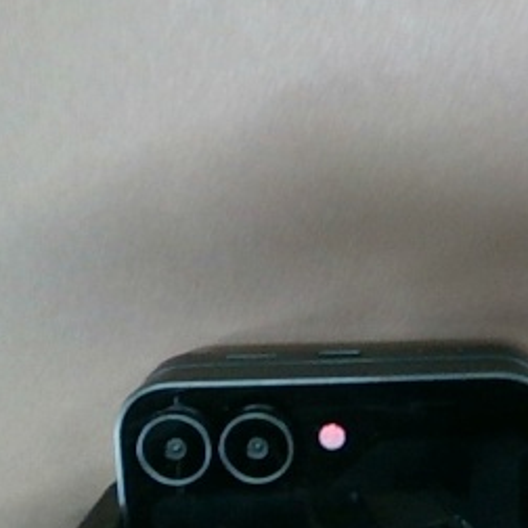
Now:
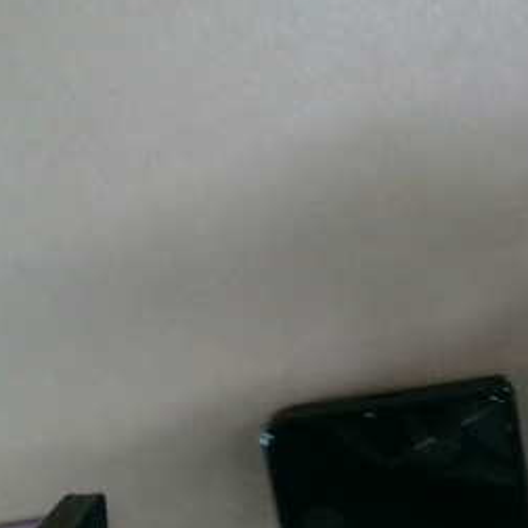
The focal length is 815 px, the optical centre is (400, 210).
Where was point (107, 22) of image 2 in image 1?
out of view
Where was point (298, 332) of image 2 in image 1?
out of view
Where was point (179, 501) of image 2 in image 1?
out of view
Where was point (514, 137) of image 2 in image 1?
out of view
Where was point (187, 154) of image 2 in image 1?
out of view
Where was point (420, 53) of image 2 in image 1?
out of view
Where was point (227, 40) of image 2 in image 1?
out of view
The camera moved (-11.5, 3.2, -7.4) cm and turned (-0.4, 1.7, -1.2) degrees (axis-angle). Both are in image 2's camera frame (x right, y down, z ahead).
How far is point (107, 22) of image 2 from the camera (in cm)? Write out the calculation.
Same point in image 1: out of view, so can't triangulate
Depth by eye ≈ 21.8 cm
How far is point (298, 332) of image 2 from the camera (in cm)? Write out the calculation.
Same point in image 1: out of view, so can't triangulate
Depth by eye ≈ 23.0 cm
